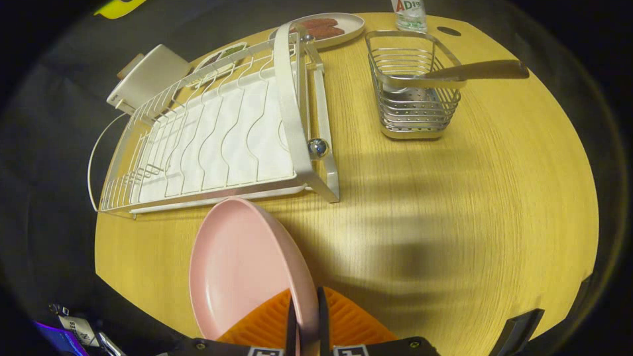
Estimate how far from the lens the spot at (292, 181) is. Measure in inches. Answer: Approximately 5.5 in.
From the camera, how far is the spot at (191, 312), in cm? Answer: 19.5 cm or so.
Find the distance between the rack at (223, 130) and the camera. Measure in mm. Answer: The depth is 298 mm.
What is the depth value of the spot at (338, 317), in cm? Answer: The depth is 9.0 cm.
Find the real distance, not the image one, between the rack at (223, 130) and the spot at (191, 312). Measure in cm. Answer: It comes to 30.0 cm.
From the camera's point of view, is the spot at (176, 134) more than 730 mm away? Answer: Nope
